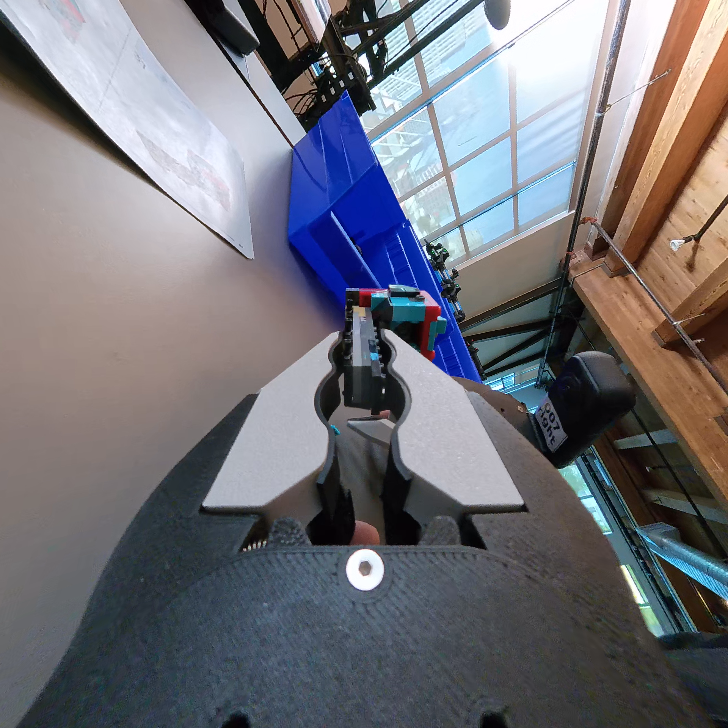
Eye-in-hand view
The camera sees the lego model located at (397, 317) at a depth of 15.1 centimeters.
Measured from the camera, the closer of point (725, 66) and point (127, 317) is point (127, 317).
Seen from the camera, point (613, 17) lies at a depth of 229.6 centimeters.
